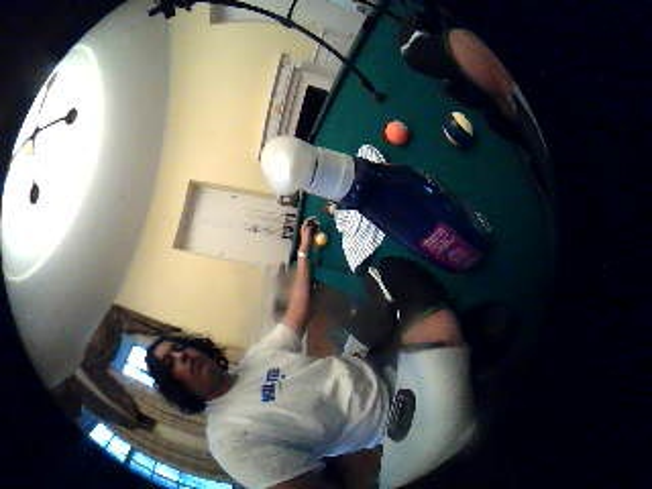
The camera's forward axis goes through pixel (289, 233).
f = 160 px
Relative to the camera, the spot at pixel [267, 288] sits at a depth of 280 cm.
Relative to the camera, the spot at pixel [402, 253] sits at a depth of 28 cm.
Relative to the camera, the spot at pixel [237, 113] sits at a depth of 241 cm.
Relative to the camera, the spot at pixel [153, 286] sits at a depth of 223 cm.
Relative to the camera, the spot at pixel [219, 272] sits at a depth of 273 cm.
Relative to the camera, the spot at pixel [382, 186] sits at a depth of 9 cm.
